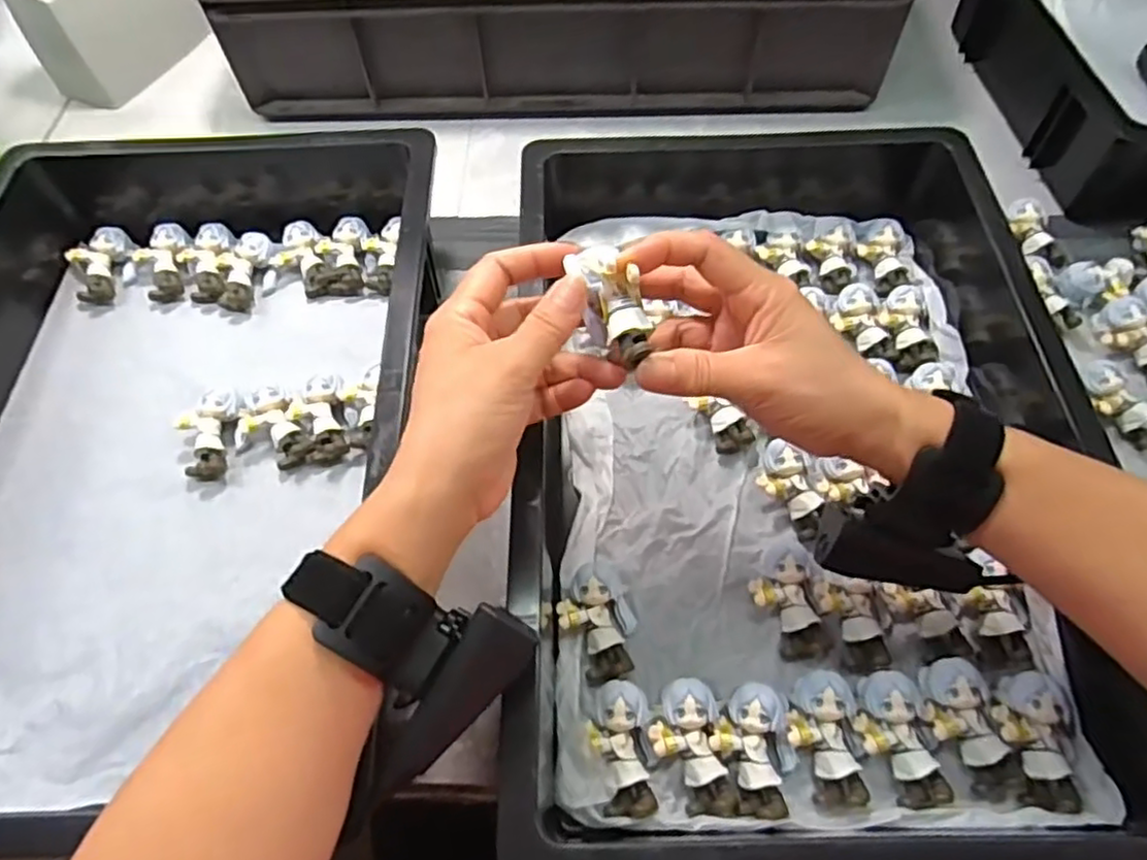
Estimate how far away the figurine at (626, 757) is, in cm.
35.0
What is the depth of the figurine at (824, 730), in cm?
35.4
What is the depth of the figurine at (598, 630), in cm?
38.2
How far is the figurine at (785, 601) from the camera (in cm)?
39.0
